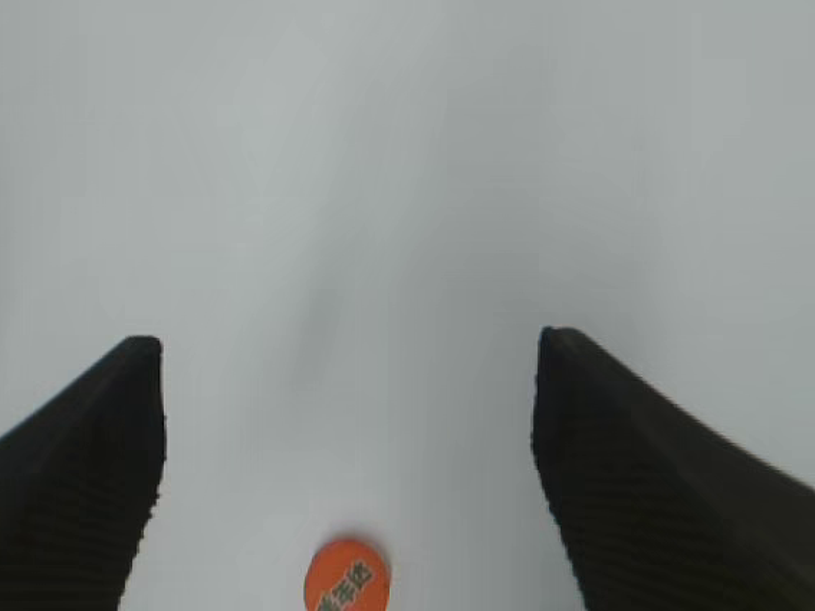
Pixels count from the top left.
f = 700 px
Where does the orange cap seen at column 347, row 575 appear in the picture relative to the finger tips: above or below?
below
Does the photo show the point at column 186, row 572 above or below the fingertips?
below
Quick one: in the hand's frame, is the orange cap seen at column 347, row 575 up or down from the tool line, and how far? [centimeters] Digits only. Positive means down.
12
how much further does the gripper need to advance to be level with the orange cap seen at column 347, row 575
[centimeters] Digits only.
7
